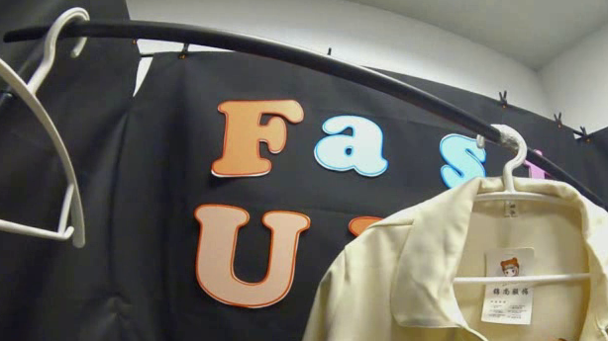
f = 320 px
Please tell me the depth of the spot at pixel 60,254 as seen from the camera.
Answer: Roughly 56.0 centimeters.
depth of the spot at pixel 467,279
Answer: I'd say 26.6 centimeters.
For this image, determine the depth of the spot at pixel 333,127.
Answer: It's about 102.2 centimeters away.
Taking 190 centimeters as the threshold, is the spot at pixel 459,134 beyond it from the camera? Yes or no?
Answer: No.
